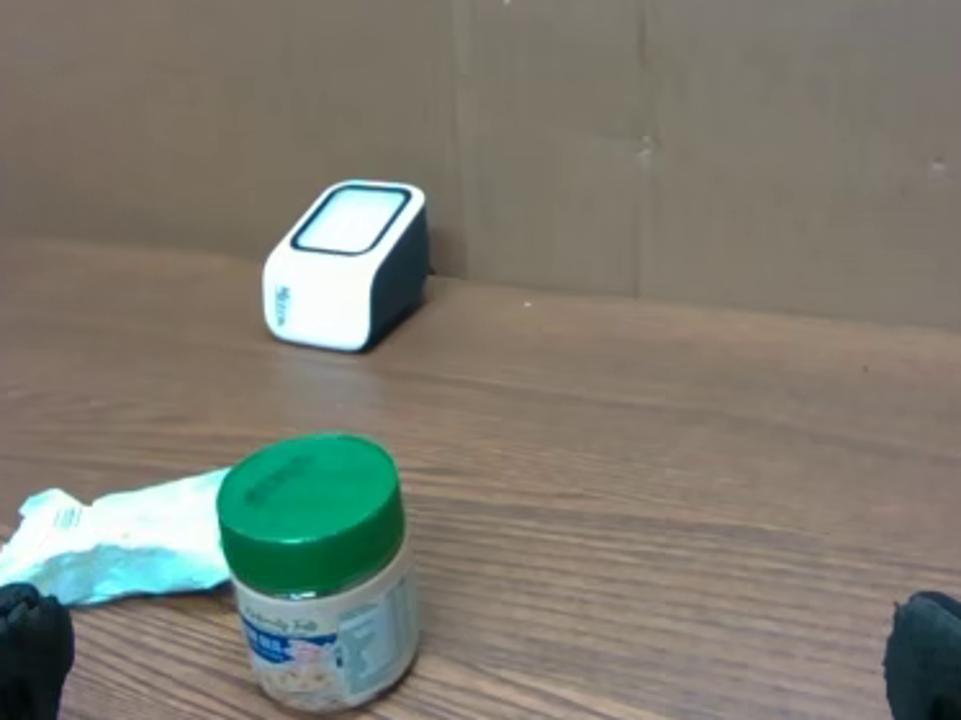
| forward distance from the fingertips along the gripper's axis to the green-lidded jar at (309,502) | 7 inches. |
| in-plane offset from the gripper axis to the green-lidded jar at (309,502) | 3 inches to the left, then 4 inches down. |
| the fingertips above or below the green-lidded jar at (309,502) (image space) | Below. |
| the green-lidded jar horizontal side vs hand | Left. |
